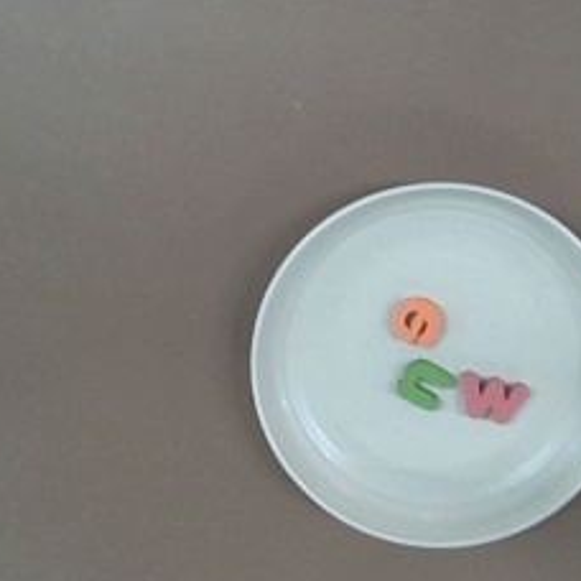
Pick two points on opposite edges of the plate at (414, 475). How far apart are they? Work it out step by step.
Real size ≈ 19.9 cm
Edges: (440, 184), (440, 546)
Size in the image = 546 - 184 = 362 px
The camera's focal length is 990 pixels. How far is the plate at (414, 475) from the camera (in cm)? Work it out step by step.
Distance from the camera = focal length × real size / size in the image = 990 × 19.9 / 362 = 54.4 cm
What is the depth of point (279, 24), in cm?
51.8
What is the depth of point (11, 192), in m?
0.55
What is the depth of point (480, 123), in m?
0.52
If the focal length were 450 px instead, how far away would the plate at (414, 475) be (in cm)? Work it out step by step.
Distance from the camera = focal length × real size / size in the image = 450 × 19.9 / 362 = 24.7 cm
